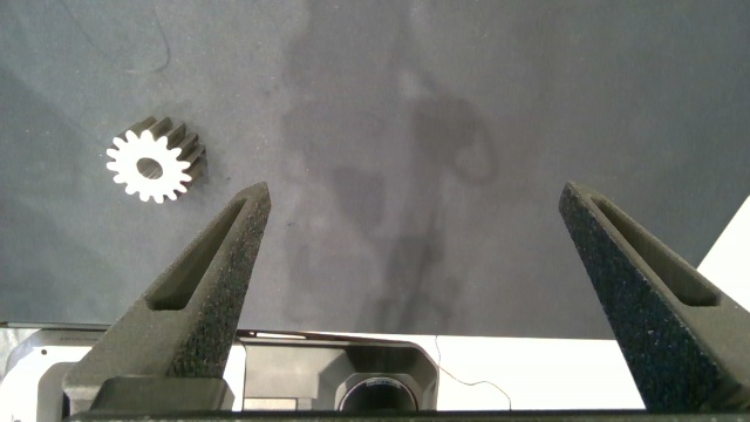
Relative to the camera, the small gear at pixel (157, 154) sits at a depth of 23.3cm.
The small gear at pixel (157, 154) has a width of 5.4cm.
